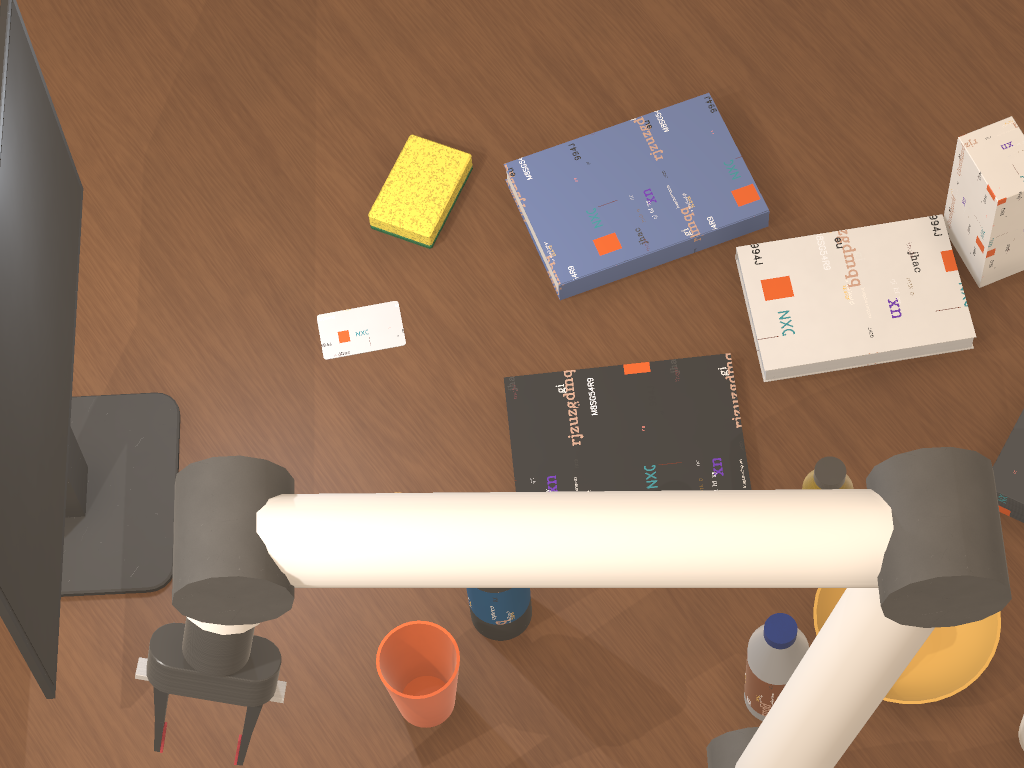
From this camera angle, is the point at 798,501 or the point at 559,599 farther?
the point at 559,599

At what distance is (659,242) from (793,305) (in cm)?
15.4

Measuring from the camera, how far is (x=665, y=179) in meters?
2.743

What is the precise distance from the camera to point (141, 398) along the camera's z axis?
267.4 cm

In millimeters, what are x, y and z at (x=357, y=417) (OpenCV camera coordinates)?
(-157, 34, 2663)

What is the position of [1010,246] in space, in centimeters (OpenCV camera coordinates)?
(50.3, -13.9, 264.6)

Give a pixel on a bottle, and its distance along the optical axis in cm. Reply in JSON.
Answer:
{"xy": [772, 661], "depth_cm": 237.5}

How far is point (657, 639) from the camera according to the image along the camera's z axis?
2.532m

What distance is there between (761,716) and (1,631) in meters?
0.745

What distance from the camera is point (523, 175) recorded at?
9.036 feet

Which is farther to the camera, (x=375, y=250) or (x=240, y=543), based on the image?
(x=375, y=250)

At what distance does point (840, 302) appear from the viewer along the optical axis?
267.1cm

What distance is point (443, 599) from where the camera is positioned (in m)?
2.563

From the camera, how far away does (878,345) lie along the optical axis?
264.5 centimetres

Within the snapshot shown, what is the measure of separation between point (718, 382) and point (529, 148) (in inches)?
13.84

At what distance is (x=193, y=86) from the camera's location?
2866mm

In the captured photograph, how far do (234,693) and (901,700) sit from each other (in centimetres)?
69.3

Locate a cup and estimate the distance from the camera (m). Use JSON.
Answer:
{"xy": [420, 671], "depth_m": 2.514}

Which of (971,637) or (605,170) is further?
(605,170)
